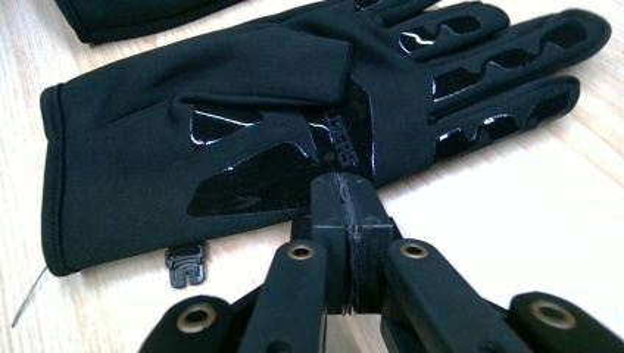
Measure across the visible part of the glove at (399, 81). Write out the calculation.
True size ≈ 23.2 cm
Edges: (44, 186), (604, 22)
Apparent size = √((604 - 44)² + (186 - 22)²) = 584 px
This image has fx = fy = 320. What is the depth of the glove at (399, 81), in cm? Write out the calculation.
Depth = focal length × true size / apparent size = 320 × 23.2 / 584 = 12.7 cm
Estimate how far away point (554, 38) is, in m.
0.134
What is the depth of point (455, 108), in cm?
12.5
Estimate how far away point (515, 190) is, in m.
0.123
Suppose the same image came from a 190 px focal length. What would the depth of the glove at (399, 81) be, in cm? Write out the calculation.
Depth = focal length × true size / apparent size = 190 × 23.2 / 584 = 7.5 cm
